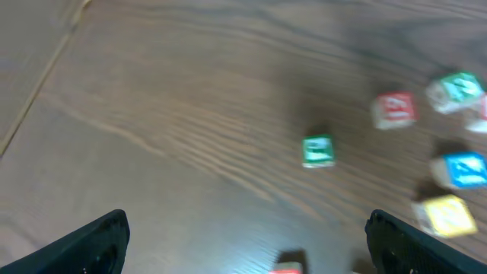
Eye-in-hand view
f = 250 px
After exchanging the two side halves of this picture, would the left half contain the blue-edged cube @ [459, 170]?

yes

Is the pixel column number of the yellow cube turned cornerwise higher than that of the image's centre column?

yes

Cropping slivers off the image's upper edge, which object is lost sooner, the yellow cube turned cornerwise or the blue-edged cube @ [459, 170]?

the blue-edged cube

